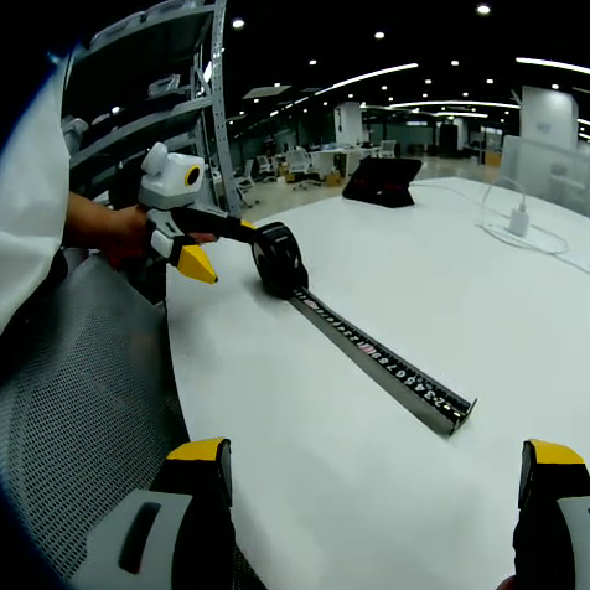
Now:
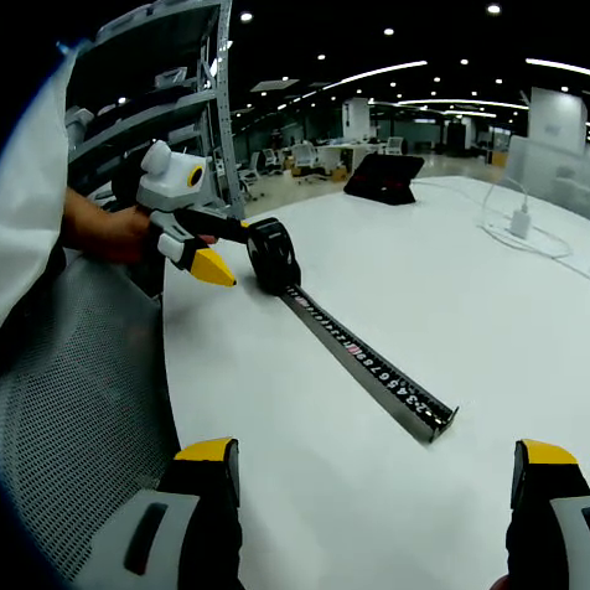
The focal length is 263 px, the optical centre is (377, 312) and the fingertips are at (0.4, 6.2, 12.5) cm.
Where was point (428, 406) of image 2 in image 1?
[446, 401]
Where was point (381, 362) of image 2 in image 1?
[396, 360]
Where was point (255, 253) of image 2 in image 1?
[262, 257]
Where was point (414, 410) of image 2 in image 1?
[433, 405]
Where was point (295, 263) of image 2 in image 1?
[302, 266]
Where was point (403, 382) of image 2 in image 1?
[420, 378]
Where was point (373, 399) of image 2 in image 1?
[390, 396]
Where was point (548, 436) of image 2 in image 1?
[555, 436]
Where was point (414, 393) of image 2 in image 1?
[432, 389]
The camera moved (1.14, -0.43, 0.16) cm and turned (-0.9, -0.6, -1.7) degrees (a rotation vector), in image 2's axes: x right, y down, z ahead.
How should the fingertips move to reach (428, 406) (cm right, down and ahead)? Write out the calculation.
In image 1: (446, 401)
Lens distortion: too large to triangulate
Depth by eye: about 16.9 cm
Right of the camera: about 3.5 cm
Down from the camera: about 6.5 cm
Offset = (right, down, depth) - fingertips = (3.5, 6.5, 16.9) - (0.4, 6.2, 12.5) = (3.1, 0.3, 4.4) cm
Between the fingers? no
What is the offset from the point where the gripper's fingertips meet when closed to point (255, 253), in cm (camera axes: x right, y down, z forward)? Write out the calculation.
In image 1: (262, 257)
Lens distortion: too large to triangulate
Depth by eye: about 29.3 cm
Right of the camera: about -14.9 cm
Down from the camera: about -7.2 cm
Offset = (right, down, depth) - fingertips = (-14.9, -7.2, 29.3) - (0.4, 6.2, 12.5) = (-15.3, -13.4, 16.8) cm
Between the fingers? no
